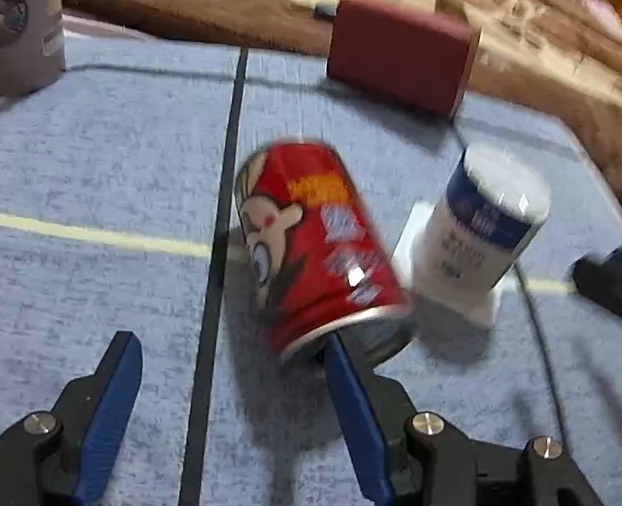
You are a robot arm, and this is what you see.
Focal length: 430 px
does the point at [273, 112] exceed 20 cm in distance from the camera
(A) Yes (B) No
A

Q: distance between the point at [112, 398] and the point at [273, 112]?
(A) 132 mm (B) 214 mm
B

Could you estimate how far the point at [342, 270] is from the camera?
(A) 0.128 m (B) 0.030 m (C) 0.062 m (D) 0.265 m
A

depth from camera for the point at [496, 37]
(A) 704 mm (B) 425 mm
A

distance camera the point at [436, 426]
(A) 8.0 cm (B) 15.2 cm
A

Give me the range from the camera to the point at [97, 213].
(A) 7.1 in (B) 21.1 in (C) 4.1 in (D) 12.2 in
A

